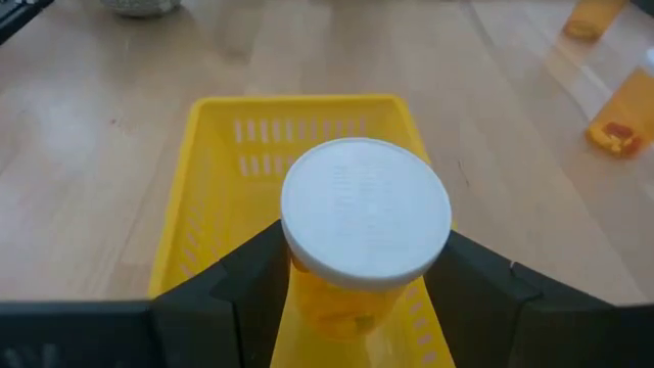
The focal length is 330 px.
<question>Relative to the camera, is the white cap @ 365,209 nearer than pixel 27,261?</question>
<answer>yes</answer>
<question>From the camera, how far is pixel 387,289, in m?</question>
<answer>0.074 m</answer>
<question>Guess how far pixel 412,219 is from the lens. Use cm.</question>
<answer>8.1 cm</answer>
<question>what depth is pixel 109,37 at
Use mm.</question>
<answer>315 mm</answer>
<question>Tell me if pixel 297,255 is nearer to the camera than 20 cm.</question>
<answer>yes</answer>
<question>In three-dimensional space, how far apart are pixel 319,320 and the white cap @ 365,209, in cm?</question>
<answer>5.3 cm</answer>
